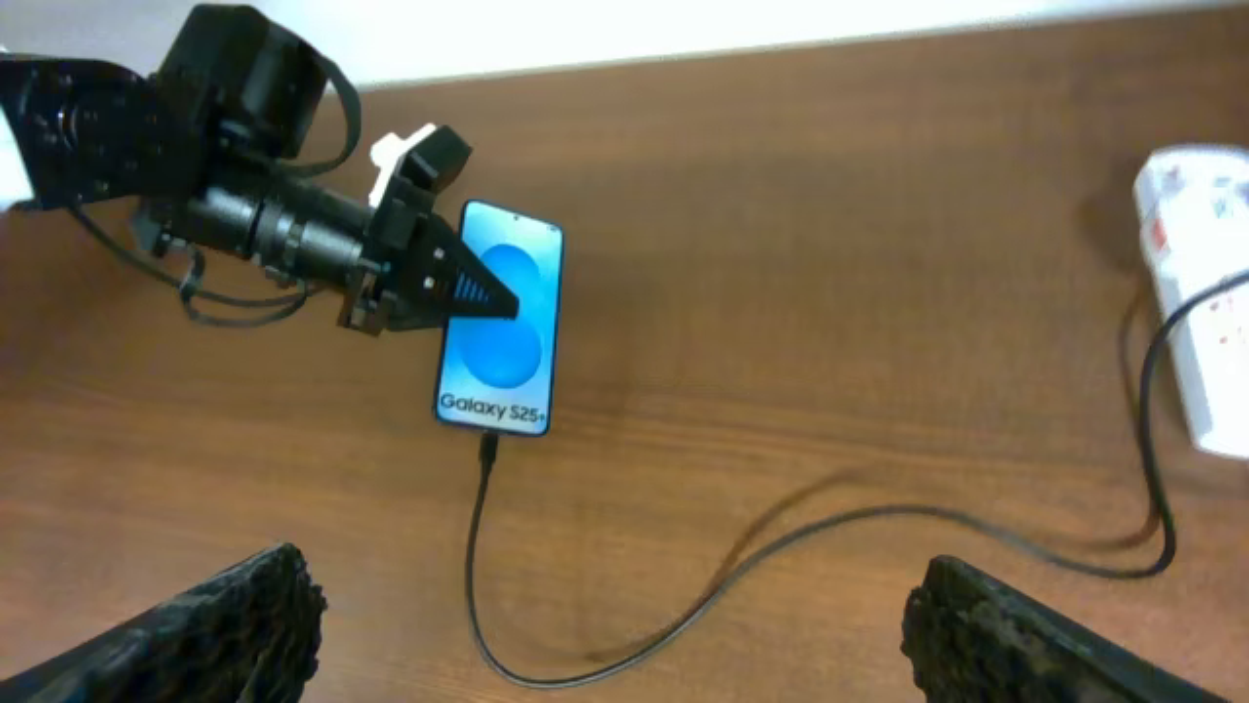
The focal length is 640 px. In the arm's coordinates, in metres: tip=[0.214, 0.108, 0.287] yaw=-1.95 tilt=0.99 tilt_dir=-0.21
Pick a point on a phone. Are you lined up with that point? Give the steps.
Phone: pixel (496, 370)
Spot straight below the gripper: (751, 691)
Gap right in the image ~ -0.140 m
Gap up in the image ~ 0.180 m
Image right, in the arm's axes = (cos(yaw), sin(yaw)) = (cos(-1.95), sin(-1.95)) = (-0.370, -0.929)
Image up, in the arm's axes = (-sin(yaw), cos(yaw)) = (0.929, -0.370)
Move = gap right * image right + gap up * image up = -0.140 * (-0.370, -0.929) + 0.180 * (0.929, -0.370) = (0.219, 0.063) m
Target = tip + move = (0.214, 0.108) + (0.219, 0.063) = (0.433, 0.171) m
Distance to move = sqrt(0.219**2 + 0.063**2) = 0.228 m
Lined up (within 0.02 m)? 0.228 >= 0.02, so no
